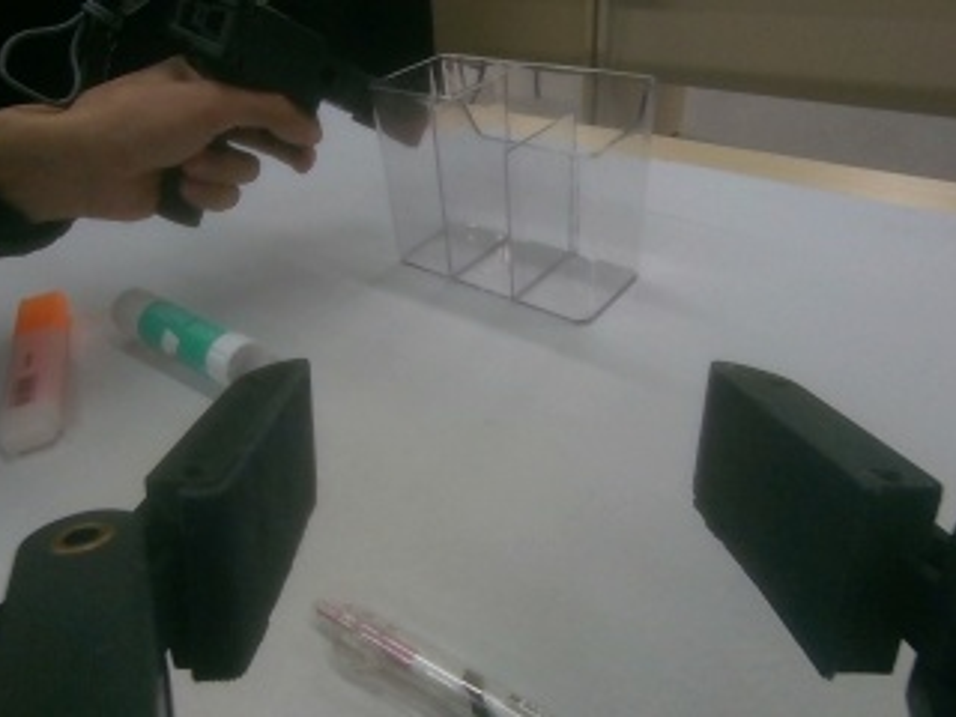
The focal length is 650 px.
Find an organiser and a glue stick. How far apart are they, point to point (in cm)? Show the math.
Organiser: at (464, 112), depth ~ 28.9 cm
Glue stick: at (213, 351), depth ~ 29.2 cm
Offset in the image plane ~ 15.5 cm
Depth offset = 29.2 - 28.9 = 0.3 cm
Distance = sqrt(offset in the image plane**2 + depth offset**2) = sqrt(15.5**2 + 0.3**2) = 15.5 cm
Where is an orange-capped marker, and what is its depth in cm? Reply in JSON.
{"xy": [31, 410], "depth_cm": 28.5}
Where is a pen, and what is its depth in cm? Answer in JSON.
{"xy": [374, 643], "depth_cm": 19.6}
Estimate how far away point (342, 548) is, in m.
0.229
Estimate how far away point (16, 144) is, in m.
0.282
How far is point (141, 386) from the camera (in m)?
0.314
